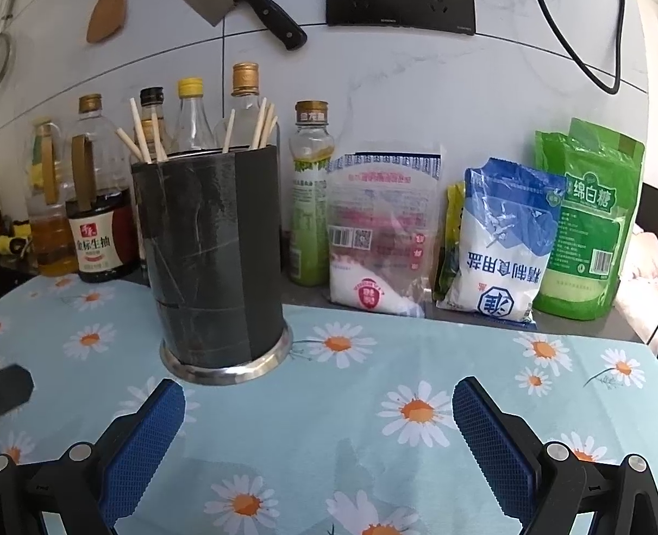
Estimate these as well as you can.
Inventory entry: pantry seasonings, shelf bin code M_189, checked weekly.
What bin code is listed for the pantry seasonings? Bin code M_189
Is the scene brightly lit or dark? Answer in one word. Bright
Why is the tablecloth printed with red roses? It isn't; the tablecloth has white daisies with orange centres.
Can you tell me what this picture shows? A dark container of chopsticks stands on a blue daisy-print tablecloth, with bottles and bags of seasonings lined up behind it against a pale marbled wall and two gripper fingers in the foreground.
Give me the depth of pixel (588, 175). roughly 286mm
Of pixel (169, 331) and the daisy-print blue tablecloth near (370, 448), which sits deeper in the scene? pixel (169, 331)
